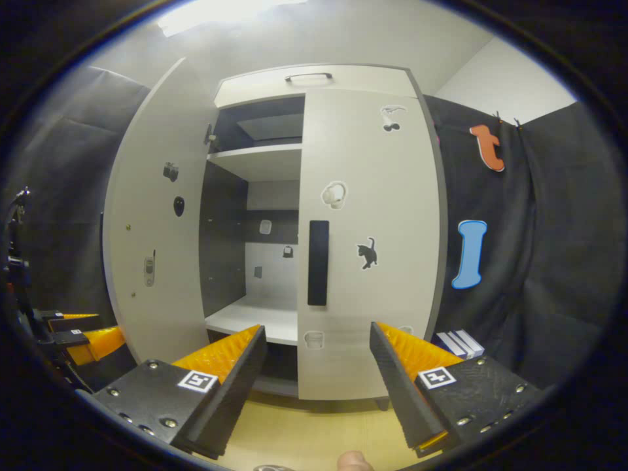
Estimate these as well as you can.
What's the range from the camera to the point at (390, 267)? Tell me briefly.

342 mm.

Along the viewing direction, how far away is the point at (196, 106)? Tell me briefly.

Depth: 309 mm.

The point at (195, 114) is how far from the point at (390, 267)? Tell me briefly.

About 518 mm, straight-line.

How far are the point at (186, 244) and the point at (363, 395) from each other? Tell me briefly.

My estimate is 554 mm.

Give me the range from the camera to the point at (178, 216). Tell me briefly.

Close to 335 mm.

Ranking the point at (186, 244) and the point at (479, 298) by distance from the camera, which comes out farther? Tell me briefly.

The point at (479, 298) is further.

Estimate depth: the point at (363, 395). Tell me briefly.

I'd say 348 mm.

